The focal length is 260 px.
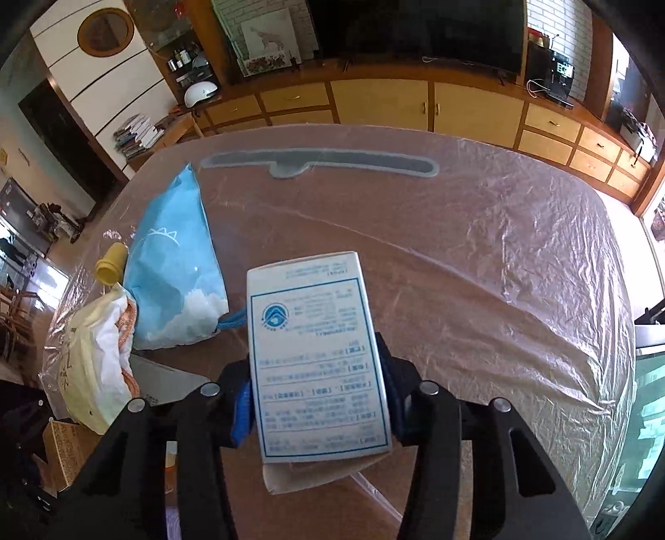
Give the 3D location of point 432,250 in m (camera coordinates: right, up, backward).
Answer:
(0.073, 0.019, -0.157)

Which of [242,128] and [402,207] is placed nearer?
[402,207]

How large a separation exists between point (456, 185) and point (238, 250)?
185mm

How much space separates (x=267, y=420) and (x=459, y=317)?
117mm

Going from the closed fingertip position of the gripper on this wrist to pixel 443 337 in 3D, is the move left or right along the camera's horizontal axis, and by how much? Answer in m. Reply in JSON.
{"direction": "right", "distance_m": 0.068}

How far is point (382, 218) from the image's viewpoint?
177mm

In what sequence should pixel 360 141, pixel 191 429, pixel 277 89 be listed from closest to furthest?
1. pixel 191 429
2. pixel 360 141
3. pixel 277 89

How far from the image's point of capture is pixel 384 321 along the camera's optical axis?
143mm

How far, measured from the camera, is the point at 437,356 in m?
0.127

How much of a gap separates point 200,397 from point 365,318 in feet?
0.207

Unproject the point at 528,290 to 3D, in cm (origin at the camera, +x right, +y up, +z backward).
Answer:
(13.7, -0.7, -12.8)

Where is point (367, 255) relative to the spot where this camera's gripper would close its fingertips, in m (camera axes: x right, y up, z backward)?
(0.029, 0.052, -0.036)

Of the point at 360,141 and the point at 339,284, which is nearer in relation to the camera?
the point at 339,284

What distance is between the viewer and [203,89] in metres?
1.368

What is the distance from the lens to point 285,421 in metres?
0.076

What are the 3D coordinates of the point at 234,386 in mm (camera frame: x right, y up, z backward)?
(-30, -37, -80)

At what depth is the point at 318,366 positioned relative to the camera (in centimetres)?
8.3

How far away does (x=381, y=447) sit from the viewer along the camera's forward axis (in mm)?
69

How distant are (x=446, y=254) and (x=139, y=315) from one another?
0.204 meters

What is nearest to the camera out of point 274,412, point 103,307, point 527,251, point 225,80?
point 274,412

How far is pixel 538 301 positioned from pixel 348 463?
15.2 centimetres

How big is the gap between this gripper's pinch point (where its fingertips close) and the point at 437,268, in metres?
0.087

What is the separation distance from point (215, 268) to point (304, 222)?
0.075 m

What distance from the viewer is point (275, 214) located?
20.1 cm

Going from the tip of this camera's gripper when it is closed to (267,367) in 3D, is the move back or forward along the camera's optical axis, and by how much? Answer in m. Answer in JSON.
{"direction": "back", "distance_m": 0.045}

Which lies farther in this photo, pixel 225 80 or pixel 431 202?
pixel 225 80

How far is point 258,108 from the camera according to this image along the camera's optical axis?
139.8 centimetres
